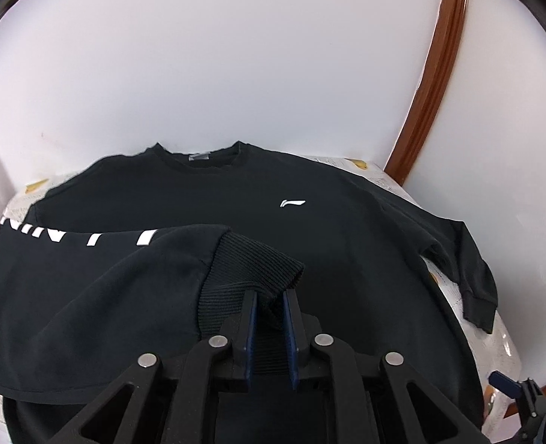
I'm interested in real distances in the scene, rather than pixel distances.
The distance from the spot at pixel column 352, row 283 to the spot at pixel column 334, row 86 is 0.40 metres.
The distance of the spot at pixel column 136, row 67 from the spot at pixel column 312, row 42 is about 0.32 metres.
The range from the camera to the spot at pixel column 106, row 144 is 0.32 metres.
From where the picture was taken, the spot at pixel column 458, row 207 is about 0.47 metres away.
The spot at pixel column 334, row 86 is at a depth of 0.42 metres.
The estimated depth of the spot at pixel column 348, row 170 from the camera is 0.48 metres.
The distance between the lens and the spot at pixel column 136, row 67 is 0.26 metres.
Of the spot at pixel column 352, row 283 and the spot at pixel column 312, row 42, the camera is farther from the spot at pixel column 312, row 42.
